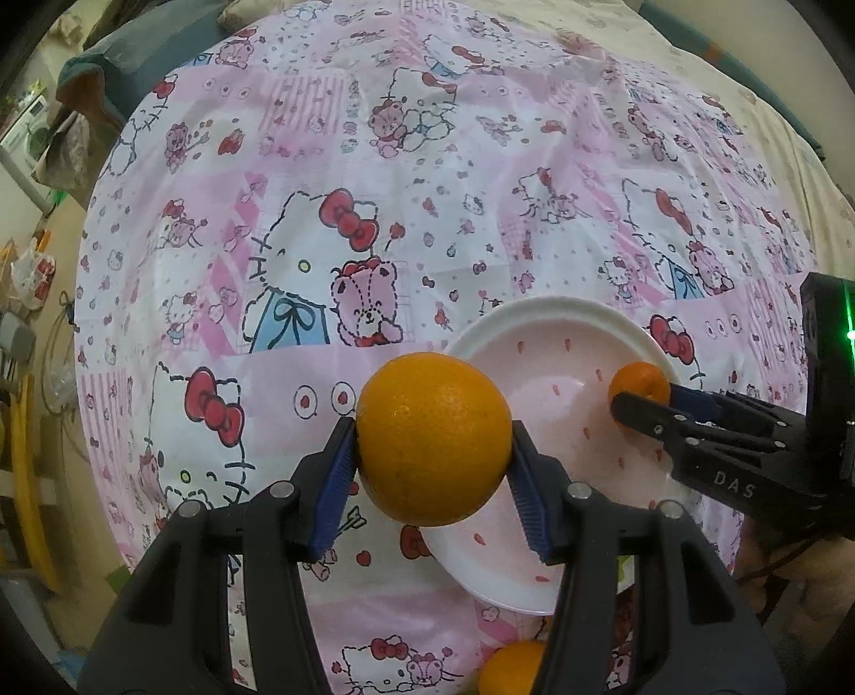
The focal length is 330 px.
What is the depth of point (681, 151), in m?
0.288
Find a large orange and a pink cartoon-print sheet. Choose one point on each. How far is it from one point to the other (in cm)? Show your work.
Large orange: pixel (432, 421), depth: about 9.1 cm
Pink cartoon-print sheet: pixel (346, 182), depth: about 23.5 cm
Offset across the image: about 16.5 cm
Depth offset = 23.5 - 9.1 = 14.4 cm
Distance = sqrt(offset across the image^2 + depth offset^2) = sqrt(16.5^2 + 14.4^2) = 21.9 cm
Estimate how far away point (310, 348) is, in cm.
18.5
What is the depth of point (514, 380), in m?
0.203
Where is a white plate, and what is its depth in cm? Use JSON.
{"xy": [553, 353], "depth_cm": 20.9}
